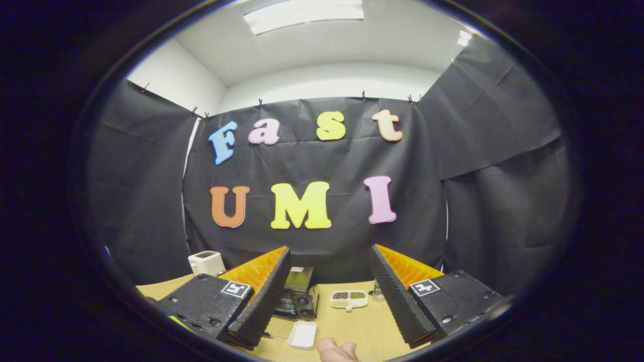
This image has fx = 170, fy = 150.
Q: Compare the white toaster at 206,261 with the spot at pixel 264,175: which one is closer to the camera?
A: the white toaster at 206,261
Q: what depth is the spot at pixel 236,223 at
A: 920 mm
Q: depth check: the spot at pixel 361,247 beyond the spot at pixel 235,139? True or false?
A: false
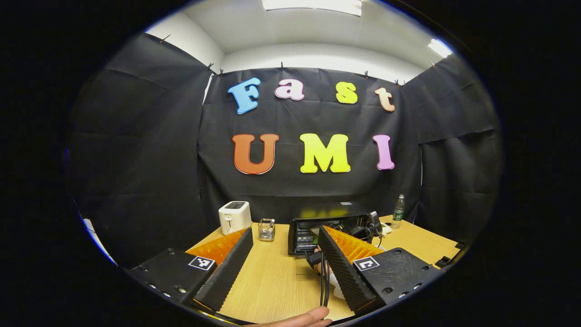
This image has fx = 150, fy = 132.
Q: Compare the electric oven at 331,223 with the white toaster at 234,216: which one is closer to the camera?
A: the electric oven
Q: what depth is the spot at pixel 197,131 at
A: 810 mm
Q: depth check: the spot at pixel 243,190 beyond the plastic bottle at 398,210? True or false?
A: true
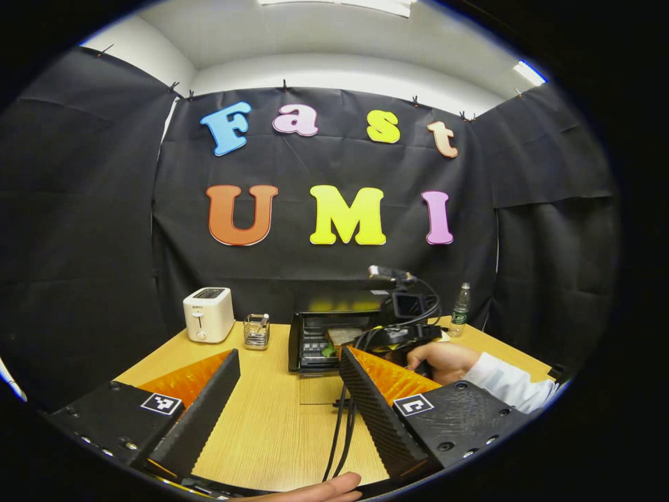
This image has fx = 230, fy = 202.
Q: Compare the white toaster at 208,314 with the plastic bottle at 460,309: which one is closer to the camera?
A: the white toaster
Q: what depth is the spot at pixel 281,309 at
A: 857 mm
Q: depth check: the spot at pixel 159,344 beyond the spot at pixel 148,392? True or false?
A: true
